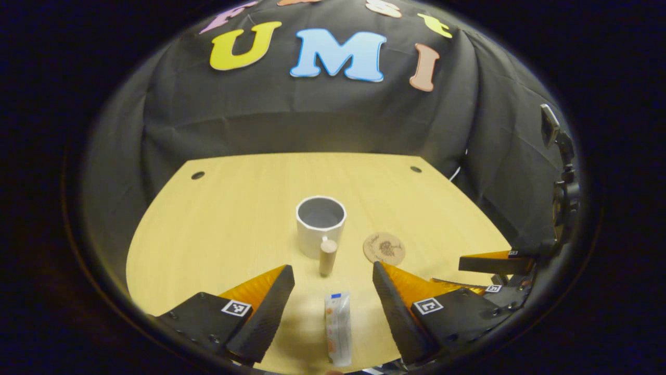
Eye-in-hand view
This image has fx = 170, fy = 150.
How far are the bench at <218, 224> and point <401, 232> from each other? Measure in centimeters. Approximately 41.5 cm.
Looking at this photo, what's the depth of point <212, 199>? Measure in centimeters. Approximately 36.0 cm.
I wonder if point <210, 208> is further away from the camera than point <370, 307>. Yes.
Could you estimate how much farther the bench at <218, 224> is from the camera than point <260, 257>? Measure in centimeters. Approximately 4.2 cm.
